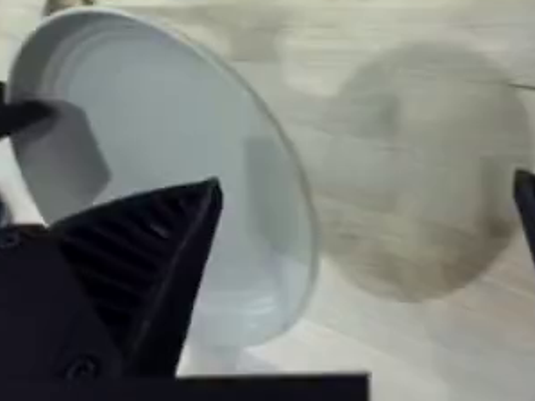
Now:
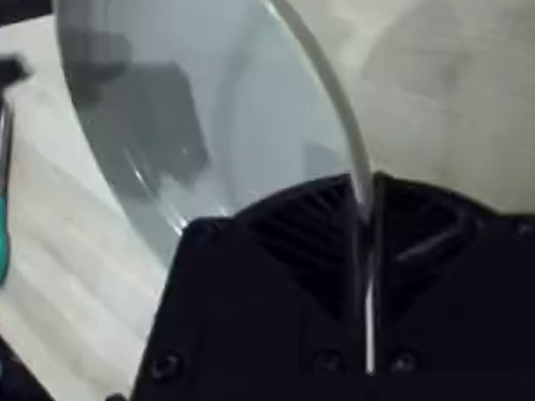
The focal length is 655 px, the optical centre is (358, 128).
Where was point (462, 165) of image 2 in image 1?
[405, 191]
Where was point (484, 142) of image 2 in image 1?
[419, 169]
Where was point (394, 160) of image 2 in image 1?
[349, 195]
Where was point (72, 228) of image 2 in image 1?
hidden
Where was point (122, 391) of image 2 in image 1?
out of view
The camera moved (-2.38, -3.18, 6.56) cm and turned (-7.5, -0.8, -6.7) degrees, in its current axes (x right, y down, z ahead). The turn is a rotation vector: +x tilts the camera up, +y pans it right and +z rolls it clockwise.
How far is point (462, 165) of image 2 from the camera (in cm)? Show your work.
Match in image 1: (405, 191)
Lens distortion: small
Without the rotation = (405, 191) rotated by (7.5, 0.8, 6.7) degrees = (411, 111)
Parallax in y = 111 - 165 = -54 px
Pixels from centre = 111 - 128 = -17 px
Depth = (focal length * move down - pixels from centre * move ahead) / parallax = (655 * (-3.18) - (-17) * 6.56) / (-54) = (-2082.9 - (-111.52)) / (-54) = -1971.38 / (-54) = 36.5 cm
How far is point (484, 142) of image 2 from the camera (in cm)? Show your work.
Match in image 1: (419, 169)
Lens distortion: small
Without the rotation = (419, 169) rotated by (7.5, 0.8, 6.7) degrees = (428, 91)
Parallax in x = 428 - 484 = -56 px
Pixels from centre = 428 - 358 = 70 px
Depth = (focal length * move right - pixels from centre * move ahead) / parallax = (655 * (-2.38) - 70 * 6.56) / (-56) = (-1558.9 - 459.2) / (-56) = -2018.1 / (-56) = 36.0 cm
